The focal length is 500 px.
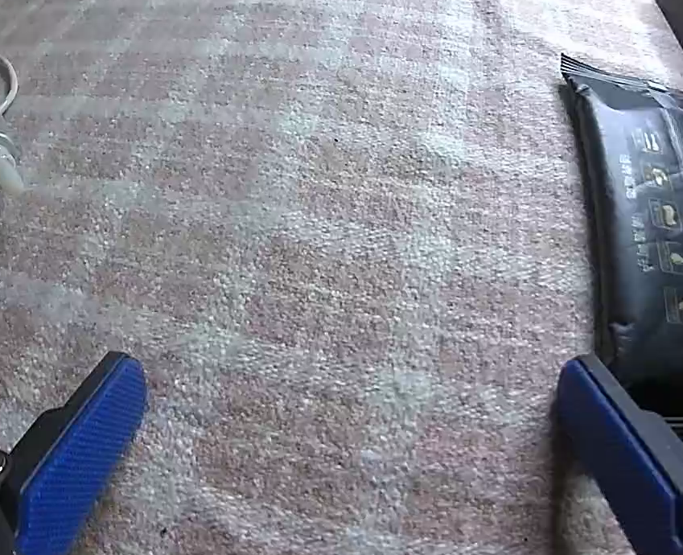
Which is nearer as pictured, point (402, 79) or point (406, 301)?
point (406, 301)

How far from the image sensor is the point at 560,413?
109 mm

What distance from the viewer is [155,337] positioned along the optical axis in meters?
0.122

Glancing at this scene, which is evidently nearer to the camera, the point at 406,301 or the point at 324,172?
the point at 406,301

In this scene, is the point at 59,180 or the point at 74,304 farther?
the point at 59,180

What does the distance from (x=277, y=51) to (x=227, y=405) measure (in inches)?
5.29

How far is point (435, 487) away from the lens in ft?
0.340

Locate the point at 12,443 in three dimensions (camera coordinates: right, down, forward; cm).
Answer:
(-8.7, 4.7, 10.6)

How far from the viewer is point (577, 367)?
0.103 meters

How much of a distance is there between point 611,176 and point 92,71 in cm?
20.2

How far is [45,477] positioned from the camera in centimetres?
6.8

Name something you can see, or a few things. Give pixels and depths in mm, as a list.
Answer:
- pink plaid cloth (348, 177): 146 mm
- black pack (678, 233): 121 mm

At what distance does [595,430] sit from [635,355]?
0.029 m

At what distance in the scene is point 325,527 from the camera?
0.328 feet

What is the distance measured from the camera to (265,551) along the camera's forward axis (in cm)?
9.7

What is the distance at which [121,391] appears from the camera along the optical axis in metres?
0.101

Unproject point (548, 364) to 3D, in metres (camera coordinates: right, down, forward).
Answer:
(0.052, 0.023, 0.116)

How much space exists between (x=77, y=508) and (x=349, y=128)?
133mm
